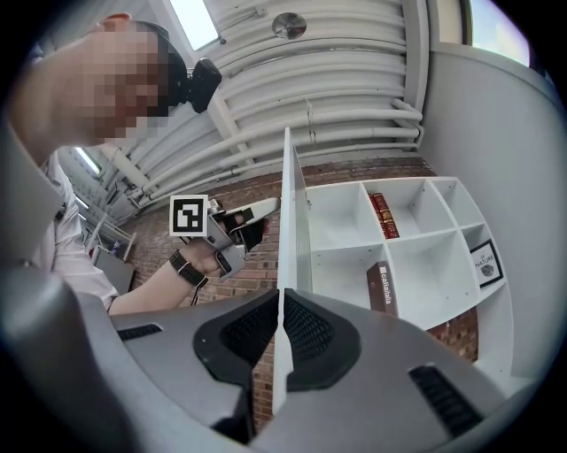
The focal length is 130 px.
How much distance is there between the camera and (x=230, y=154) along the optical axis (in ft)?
4.078

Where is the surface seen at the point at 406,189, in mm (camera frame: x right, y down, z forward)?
(674, -194, 568)

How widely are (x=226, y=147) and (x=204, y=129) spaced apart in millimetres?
585

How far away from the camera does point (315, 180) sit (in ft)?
3.600

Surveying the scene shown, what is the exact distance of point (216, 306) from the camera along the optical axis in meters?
0.072

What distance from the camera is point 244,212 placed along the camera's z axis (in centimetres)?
22.0

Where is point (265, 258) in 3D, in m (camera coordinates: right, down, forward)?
(-0.115, 0.216, 0.837)

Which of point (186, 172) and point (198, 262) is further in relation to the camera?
point (186, 172)

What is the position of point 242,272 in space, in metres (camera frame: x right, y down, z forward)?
(-0.268, 0.308, 0.828)

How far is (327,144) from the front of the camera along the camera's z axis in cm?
102.9

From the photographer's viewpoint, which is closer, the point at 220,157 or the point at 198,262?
the point at 198,262

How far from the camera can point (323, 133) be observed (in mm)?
928

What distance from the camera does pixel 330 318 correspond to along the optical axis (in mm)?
61

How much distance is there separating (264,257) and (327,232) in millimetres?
421

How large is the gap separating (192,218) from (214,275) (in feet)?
2.794

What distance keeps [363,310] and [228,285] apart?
2.992 ft

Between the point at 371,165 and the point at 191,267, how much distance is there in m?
1.409

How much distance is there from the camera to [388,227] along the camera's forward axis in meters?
0.484

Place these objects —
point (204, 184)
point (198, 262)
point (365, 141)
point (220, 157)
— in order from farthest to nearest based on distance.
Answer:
point (204, 184)
point (220, 157)
point (365, 141)
point (198, 262)

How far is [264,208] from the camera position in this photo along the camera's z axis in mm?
234

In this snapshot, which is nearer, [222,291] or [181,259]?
[181,259]

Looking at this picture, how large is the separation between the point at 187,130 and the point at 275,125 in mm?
1148

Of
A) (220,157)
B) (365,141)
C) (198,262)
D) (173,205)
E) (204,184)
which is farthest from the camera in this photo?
(204,184)
